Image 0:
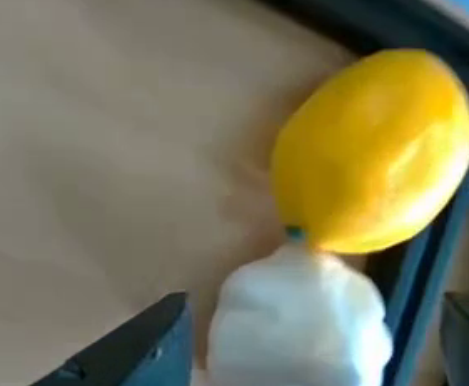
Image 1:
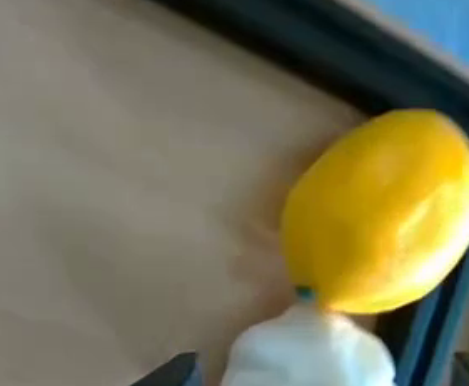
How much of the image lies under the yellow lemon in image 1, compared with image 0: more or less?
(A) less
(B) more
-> A
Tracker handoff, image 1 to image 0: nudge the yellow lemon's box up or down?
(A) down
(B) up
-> B
